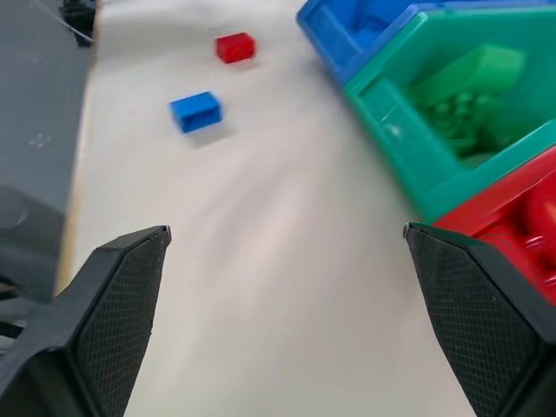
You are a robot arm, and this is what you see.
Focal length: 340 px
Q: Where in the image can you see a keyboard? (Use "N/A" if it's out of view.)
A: N/A
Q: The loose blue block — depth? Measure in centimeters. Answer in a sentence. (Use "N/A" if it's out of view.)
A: The depth of the loose blue block is 24.7 centimetres.
